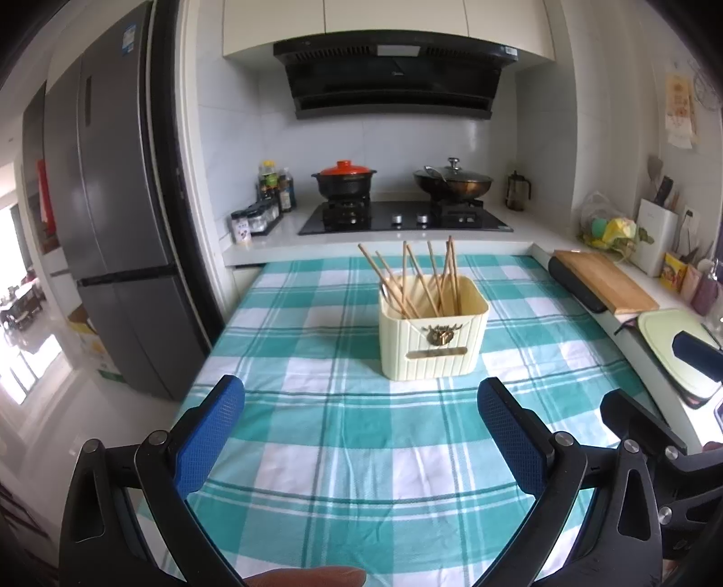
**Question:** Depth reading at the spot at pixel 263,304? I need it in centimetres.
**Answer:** The spot at pixel 263,304 sits 66.2 cm from the camera.

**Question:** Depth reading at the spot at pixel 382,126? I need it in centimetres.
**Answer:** The spot at pixel 382,126 sits 111.7 cm from the camera.

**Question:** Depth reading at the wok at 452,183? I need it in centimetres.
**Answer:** The wok at 452,183 sits 87.2 cm from the camera.

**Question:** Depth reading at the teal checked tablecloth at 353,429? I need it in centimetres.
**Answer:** The teal checked tablecloth at 353,429 sits 36.6 cm from the camera.

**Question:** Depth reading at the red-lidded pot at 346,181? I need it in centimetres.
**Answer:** The red-lidded pot at 346,181 sits 94.3 cm from the camera.

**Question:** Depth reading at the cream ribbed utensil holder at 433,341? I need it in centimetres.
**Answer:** The cream ribbed utensil holder at 433,341 sits 39.0 cm from the camera.

